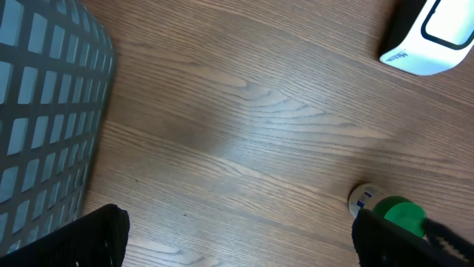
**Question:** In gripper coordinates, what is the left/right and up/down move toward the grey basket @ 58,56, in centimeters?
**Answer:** 14.1 cm left; 4.4 cm up

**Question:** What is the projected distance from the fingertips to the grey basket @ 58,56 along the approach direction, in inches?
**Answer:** 4.9 in

